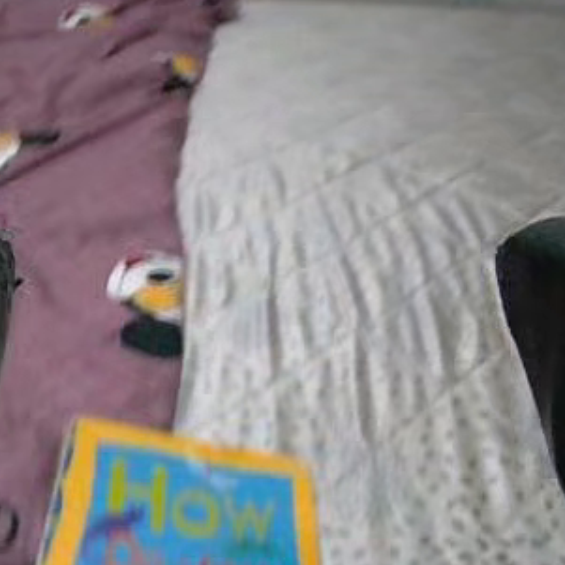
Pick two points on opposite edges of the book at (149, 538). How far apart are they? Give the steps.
Physical size ≈ 15.4 cm
Endpoints: (44, 538), (316, 538)
Apparent size = 316 − 44 = 272 px
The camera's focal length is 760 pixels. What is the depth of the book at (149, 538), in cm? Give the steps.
Distance = focal length × physical size ÷ apparent size = 760 × 15.4 ÷ 272 = 43.0 cm
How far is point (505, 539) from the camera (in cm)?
45.0
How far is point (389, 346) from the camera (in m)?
0.59
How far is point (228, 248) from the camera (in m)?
0.69
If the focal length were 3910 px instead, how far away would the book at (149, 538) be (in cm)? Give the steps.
Distance = focal length × physical size ÷ apparent size = 3910 × 15.4 ÷ 272 = 221.4 cm
